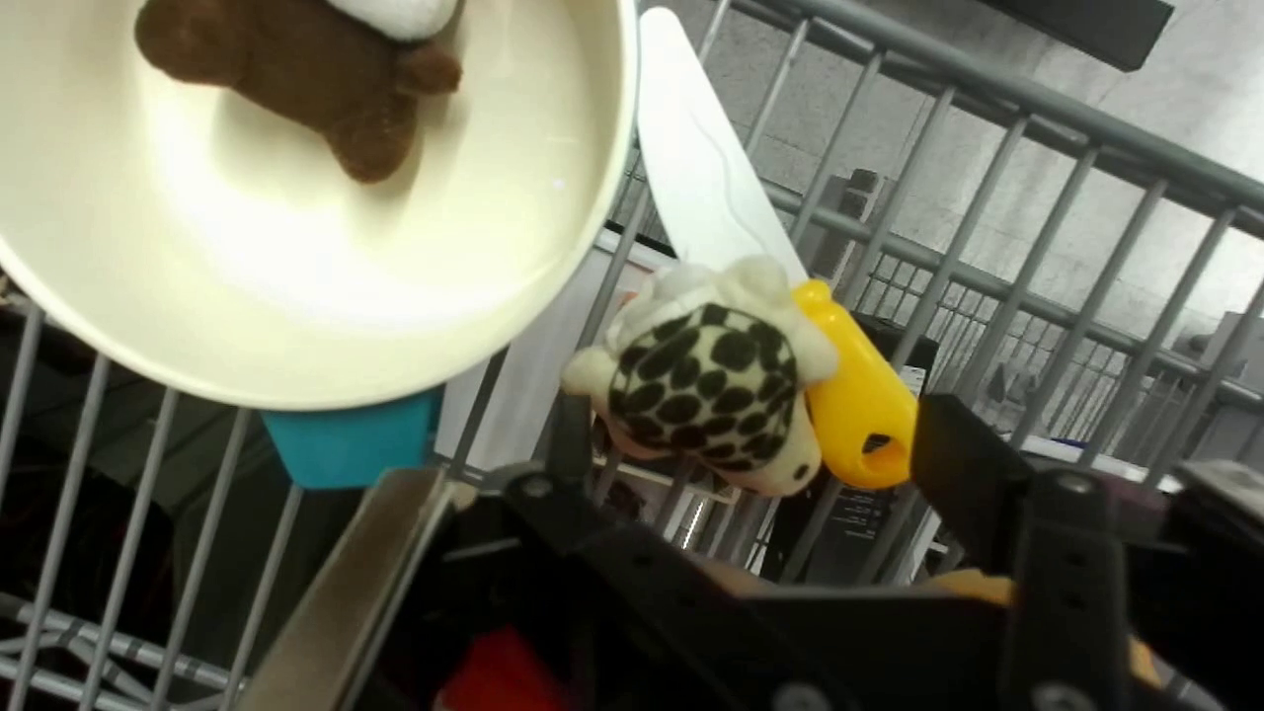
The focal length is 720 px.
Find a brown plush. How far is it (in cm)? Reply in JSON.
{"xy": [315, 79], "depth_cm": 15.0}
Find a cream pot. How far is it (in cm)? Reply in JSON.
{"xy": [514, 247], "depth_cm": 17.8}
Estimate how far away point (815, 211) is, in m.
0.19
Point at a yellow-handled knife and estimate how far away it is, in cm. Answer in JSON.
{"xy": [857, 399], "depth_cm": 18.1}
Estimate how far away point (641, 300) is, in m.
0.18
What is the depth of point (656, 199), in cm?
18.3
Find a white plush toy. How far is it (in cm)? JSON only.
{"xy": [702, 379], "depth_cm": 16.5}
